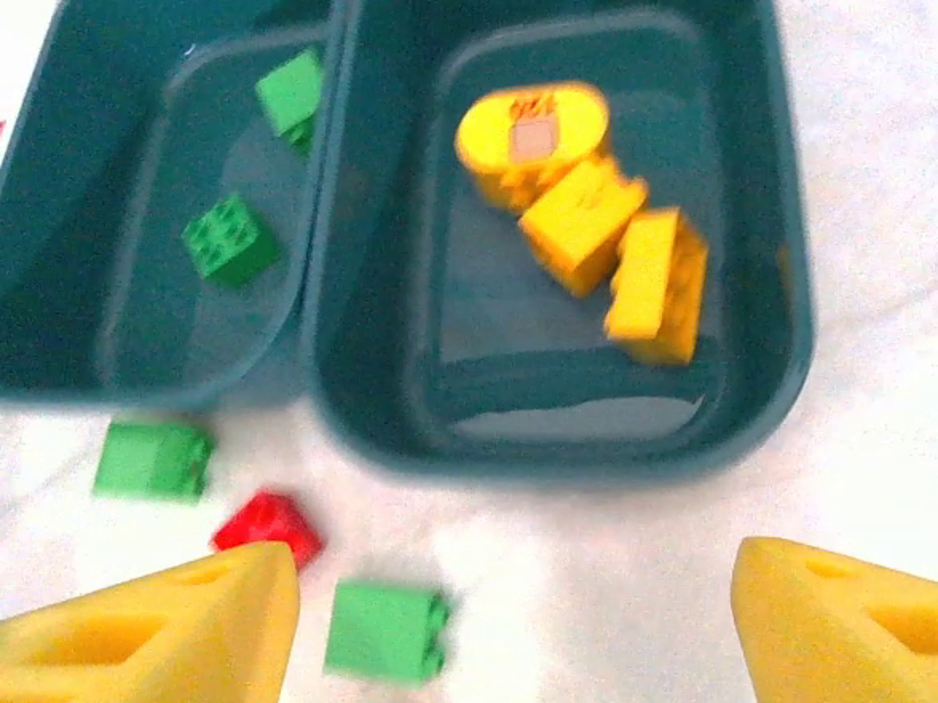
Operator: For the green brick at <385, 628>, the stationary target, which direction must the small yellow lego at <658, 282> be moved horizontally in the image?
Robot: left
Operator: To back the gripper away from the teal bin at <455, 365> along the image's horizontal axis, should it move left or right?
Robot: right
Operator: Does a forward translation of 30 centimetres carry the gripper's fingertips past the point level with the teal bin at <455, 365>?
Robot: yes
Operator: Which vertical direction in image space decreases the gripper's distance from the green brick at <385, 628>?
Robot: down
